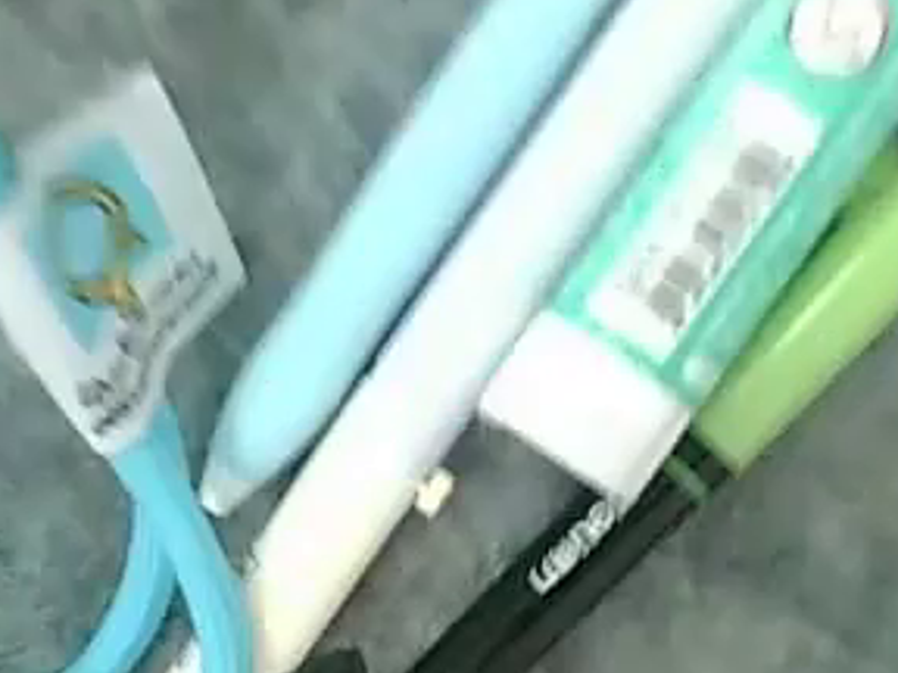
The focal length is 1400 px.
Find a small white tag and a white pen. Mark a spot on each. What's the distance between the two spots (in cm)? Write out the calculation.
Small white tag: pixel (107, 263), depth ≈ 13.5 cm
White pen: pixel (406, 415), depth ≈ 15.3 cm
Offset across the image ≈ 3.1 cm
Depth offset = 15.3 − 13.5 = 1.8 cm
Straight-line distance = √(offset across the image² + depth offset²) = √(3.1² + 1.8²) = 3.6 cm
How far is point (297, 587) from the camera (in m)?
0.155
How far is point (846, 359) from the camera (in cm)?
15.7
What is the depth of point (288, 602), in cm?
15.5
